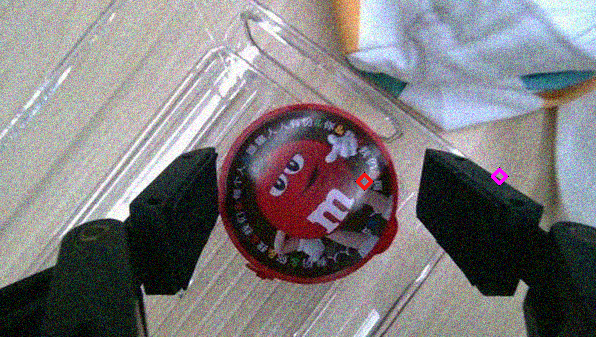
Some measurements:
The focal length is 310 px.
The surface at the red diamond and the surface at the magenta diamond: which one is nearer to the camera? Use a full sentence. Between the surface at the red diamond and the surface at the magenta diamond, the lens is nearest to the surface at the red diamond.
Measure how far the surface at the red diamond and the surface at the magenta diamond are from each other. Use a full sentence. Taking depth into account, the surface at the red diamond and the surface at the magenta diamond are 13.4cm apart.
